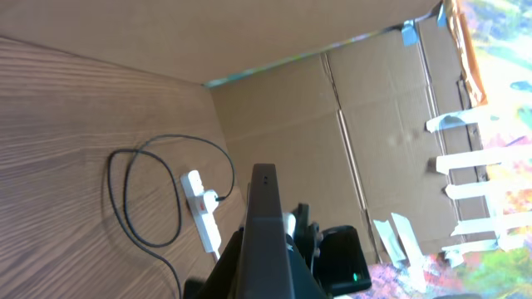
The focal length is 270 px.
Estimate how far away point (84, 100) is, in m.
0.429
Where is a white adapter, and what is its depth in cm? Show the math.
Location: (202, 202)
Opposite edges: (192, 171), (219, 245)
Size in the image = √((219 − 192)² + (245 − 171)²) = 79 px
True size ≈ 20.3 cm
Depth = focal length × true size ÷ size in the image = 270 × 20.3 ÷ 79 = 69.4 cm
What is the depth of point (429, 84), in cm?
89.6
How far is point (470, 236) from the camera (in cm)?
94.8
